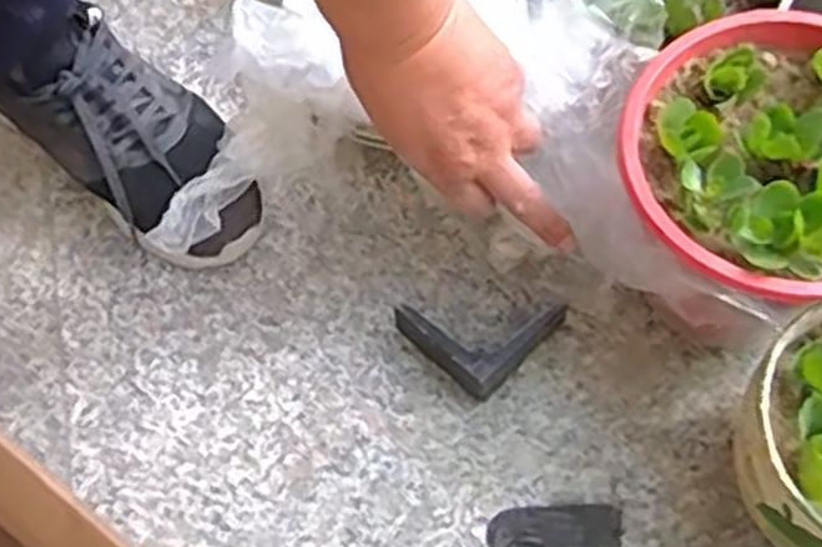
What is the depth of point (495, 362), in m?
0.565
